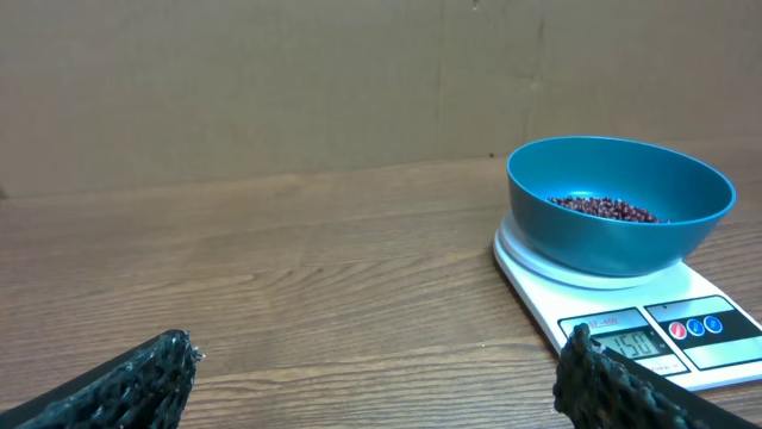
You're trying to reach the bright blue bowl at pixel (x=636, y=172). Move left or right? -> right
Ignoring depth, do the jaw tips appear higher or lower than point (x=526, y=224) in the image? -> Lower
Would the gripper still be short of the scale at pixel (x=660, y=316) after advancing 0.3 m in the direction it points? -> Nope
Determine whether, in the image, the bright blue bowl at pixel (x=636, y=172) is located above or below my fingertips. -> Above
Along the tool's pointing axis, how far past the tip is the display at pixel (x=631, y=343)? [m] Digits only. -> 0.139
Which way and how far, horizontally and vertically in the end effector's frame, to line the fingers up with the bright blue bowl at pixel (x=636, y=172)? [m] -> right 0.250 / down 0.056
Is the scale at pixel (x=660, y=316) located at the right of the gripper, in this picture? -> Yep
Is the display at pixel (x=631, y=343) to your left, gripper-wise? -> Nope
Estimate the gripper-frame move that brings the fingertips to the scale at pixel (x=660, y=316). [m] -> right 0.213 / down 0.127 / forward 0.160
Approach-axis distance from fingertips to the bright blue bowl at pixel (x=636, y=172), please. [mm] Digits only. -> 289
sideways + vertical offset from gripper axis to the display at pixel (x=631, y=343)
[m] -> right 0.181 / down 0.134
